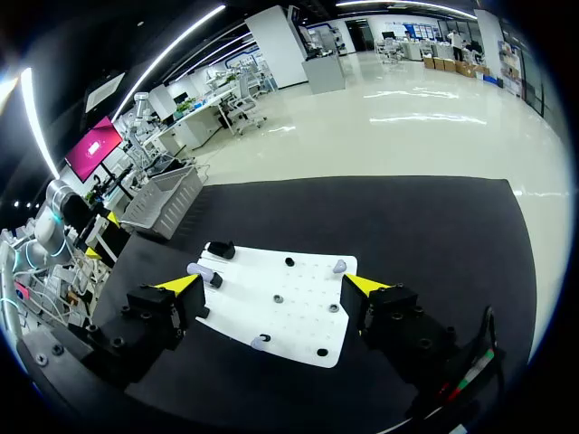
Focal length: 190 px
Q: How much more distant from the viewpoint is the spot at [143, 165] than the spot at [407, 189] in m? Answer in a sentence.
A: Taking the spot at [407, 189] as the reference, the spot at [143, 165] is farther away by 2.23 meters.
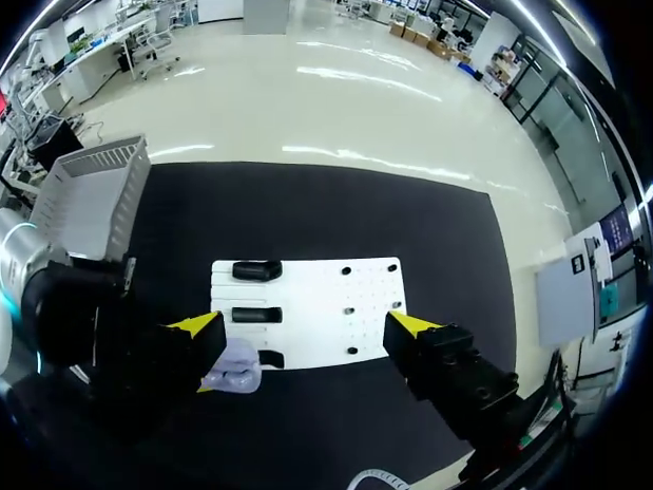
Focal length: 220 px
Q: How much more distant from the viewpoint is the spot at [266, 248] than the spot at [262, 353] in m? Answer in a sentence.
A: Taking the spot at [262, 353] as the reference, the spot at [266, 248] is farther away by 0.07 meters.
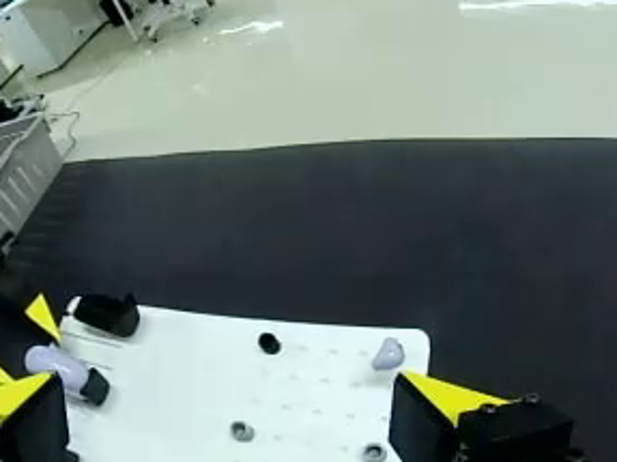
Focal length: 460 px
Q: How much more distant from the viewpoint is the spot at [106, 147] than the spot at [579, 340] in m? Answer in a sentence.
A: Taking the spot at [579, 340] as the reference, the spot at [106, 147] is farther away by 1.89 meters.
